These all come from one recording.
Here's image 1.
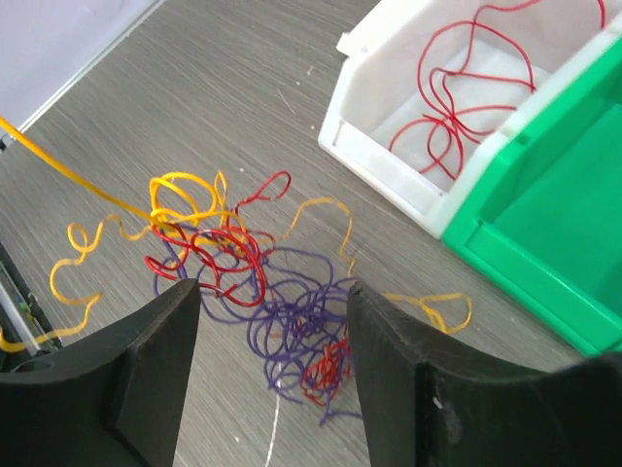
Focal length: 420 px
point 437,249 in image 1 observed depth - 30.7 centimeters
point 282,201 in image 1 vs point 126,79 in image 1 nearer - point 282,201 in image 1
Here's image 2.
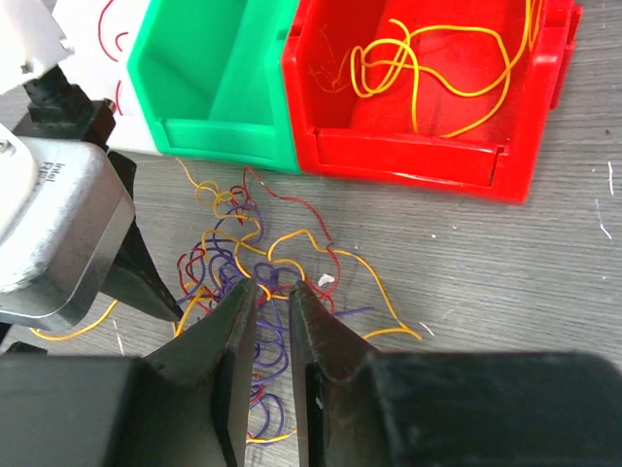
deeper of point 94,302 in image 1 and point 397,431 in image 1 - point 94,302 in image 1
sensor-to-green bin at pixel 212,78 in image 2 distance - 32.4 centimeters
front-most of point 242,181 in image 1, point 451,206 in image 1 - point 451,206 in image 1
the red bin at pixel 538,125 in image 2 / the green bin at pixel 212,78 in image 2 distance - 23.7 centimeters
